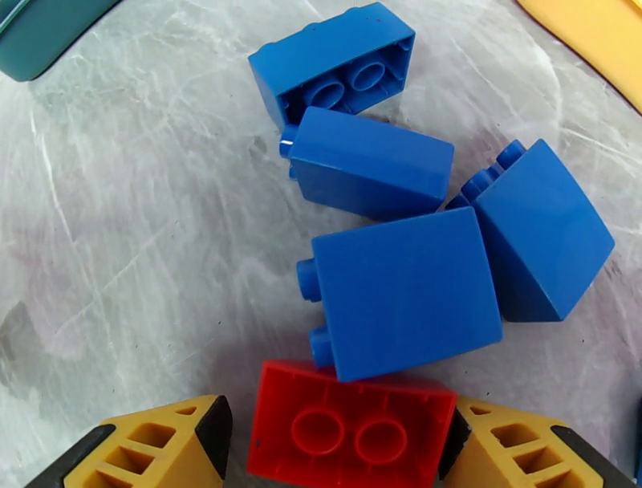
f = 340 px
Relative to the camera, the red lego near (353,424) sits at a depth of 6.9 cm.
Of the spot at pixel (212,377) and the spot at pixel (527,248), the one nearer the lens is the spot at pixel (527,248).
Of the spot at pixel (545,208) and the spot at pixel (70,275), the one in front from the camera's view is the spot at pixel (545,208).
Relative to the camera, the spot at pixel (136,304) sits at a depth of 10.3 cm.
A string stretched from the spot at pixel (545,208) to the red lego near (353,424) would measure 7.0 cm.
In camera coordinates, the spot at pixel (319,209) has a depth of 10.6 cm.
